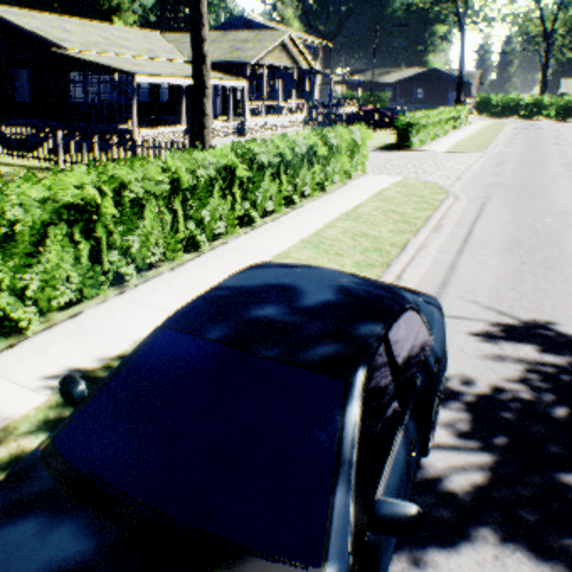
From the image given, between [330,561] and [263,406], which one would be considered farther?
[263,406]

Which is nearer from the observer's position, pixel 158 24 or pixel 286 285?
pixel 286 285

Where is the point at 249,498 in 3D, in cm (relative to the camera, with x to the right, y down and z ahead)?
(-19, 98, 269)

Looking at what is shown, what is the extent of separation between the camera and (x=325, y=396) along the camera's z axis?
3068mm

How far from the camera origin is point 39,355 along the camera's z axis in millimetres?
5923

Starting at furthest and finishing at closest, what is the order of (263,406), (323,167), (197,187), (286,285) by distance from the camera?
(323,167)
(197,187)
(286,285)
(263,406)

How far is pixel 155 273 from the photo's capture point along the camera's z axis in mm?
8572

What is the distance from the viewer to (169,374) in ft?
10.6

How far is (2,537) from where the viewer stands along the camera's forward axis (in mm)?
2533

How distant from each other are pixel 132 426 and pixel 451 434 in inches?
135

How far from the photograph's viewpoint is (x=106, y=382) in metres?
3.27

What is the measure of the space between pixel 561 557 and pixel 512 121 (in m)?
66.3

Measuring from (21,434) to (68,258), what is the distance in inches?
109

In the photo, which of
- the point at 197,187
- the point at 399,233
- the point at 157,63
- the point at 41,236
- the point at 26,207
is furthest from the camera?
the point at 157,63

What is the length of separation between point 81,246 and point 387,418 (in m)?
5.03

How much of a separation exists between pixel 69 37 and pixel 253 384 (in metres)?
27.2

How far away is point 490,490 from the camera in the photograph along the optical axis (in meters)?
4.76

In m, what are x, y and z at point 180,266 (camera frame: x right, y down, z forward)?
(-1.80, -0.36, 8.98)

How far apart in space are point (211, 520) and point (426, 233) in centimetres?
1032

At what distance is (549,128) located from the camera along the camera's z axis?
52.6 meters

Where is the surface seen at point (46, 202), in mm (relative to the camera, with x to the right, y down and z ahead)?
(-3013, -1051, 6410)

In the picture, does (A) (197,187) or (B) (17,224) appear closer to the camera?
(B) (17,224)

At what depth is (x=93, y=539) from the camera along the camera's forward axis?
8.29ft
